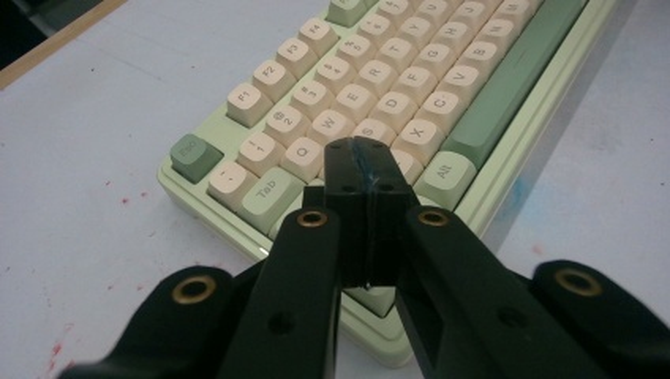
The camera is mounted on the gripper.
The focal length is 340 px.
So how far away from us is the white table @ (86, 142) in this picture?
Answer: 9 inches
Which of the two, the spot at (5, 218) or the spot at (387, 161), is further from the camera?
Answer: the spot at (5, 218)
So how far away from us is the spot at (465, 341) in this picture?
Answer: 2 inches
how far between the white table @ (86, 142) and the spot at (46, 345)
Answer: 5 inches
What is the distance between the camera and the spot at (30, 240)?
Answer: 8 inches
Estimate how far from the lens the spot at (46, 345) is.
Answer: 6 inches
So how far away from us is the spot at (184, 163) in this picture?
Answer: 6 inches
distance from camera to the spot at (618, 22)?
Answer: 8 inches
